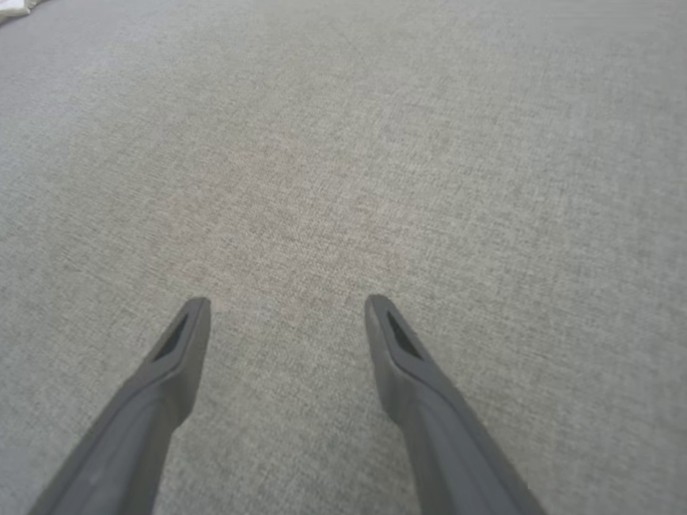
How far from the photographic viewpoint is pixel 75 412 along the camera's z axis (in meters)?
0.103

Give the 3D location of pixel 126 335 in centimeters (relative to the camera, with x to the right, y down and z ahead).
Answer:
(-7.0, 2.4, 11.5)

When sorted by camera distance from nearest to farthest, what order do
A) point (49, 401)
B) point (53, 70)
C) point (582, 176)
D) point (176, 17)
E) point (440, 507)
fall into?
point (440, 507) < point (49, 401) < point (582, 176) < point (53, 70) < point (176, 17)

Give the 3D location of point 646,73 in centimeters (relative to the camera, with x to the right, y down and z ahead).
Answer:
(11.8, -7.2, 16.5)

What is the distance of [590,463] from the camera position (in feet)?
0.277

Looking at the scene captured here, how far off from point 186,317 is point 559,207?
114 mm

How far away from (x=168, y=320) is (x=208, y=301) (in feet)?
0.078

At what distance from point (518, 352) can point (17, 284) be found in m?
0.172

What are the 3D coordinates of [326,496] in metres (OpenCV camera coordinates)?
(-0.004, 0.056, 0.085)

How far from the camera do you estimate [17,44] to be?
0.929ft

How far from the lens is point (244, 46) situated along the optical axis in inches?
8.50

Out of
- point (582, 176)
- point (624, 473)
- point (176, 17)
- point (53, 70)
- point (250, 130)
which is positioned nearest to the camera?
point (624, 473)

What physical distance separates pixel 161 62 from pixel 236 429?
209 mm

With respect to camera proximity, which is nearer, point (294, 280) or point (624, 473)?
point (624, 473)

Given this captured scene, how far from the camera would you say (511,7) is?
218mm

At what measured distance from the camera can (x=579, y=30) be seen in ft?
0.636

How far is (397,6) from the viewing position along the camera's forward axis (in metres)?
0.232

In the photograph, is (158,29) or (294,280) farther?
(158,29)

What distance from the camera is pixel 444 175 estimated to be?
139 millimetres

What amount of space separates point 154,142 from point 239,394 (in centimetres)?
12.6

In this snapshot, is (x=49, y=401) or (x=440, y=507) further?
(x=49, y=401)

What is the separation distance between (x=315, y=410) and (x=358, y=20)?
0.213 metres

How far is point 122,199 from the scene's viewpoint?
15.0 centimetres
